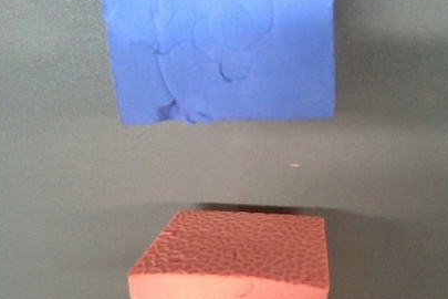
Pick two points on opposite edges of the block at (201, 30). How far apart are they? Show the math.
Physical span: about 6.0 cm
Opposite edges: (107, 31), (331, 29)
Span in the image = sqrt((331 - 107)^2 + (31 - 29)^2) = 224 px
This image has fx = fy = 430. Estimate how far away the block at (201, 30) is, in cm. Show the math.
Distance from the camera = focal length * physical span / span in the image = 430 * 6.0 / 224 = 11.5 cm
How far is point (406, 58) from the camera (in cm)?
16.5
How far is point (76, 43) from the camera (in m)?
0.174
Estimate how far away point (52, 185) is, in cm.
19.7
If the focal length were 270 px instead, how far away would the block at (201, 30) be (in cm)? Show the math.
Distance from the camera = focal length * physical span / span in the image = 270 * 6.0 / 224 = 7.2 cm
